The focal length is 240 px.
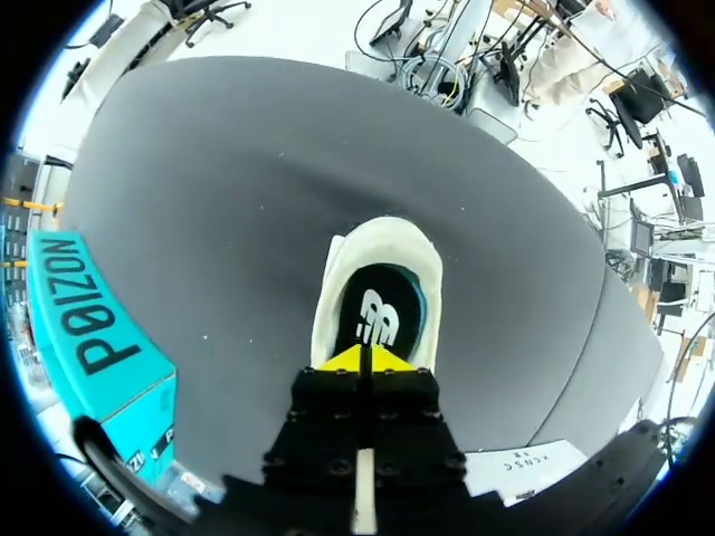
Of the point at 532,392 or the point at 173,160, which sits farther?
the point at 532,392

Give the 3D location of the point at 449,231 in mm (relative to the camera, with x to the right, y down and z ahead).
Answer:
(86, -31, 222)

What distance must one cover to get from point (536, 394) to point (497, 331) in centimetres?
15.3

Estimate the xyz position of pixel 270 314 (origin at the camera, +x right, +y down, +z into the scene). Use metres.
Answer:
(-0.090, 0.050, 0.214)

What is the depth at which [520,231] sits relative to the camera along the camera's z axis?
22.6 centimetres

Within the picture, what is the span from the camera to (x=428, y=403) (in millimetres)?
70

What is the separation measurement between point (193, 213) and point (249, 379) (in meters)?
0.19

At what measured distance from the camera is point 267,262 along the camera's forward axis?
21.4cm

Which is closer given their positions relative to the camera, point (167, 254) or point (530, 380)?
point (167, 254)

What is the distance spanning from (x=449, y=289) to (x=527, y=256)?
11.2 centimetres

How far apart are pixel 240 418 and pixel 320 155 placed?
31.7 cm

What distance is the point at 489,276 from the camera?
0.22m

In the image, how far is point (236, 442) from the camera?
21.3 cm

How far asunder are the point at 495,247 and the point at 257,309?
25.5 cm

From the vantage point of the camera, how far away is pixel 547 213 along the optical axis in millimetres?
228

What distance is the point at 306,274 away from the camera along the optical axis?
0.22m

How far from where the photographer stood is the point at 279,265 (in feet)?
0.70

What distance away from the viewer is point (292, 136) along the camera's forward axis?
21.5 centimetres

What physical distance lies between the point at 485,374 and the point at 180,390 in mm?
391

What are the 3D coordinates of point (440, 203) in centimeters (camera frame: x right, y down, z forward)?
(7.8, -5.9, 22.1)
